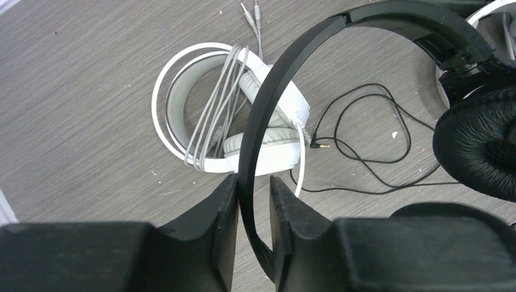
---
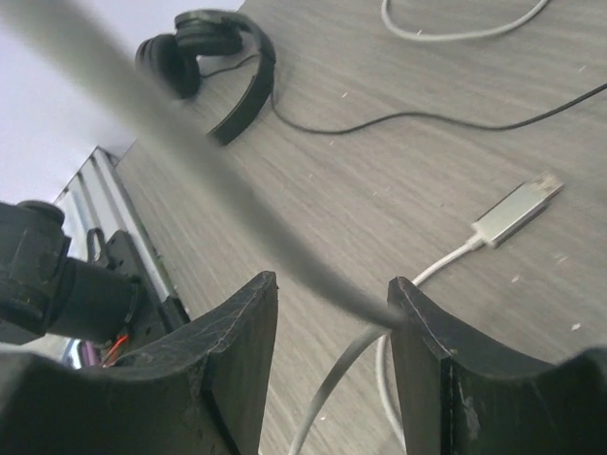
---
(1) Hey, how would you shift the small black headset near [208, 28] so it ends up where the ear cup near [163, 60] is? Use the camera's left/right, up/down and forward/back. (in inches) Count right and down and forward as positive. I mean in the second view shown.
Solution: -2.1, 1.0, 0.7
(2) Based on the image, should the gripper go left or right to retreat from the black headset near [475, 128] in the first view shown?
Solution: left
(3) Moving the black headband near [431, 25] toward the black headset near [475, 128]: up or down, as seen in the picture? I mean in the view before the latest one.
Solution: down
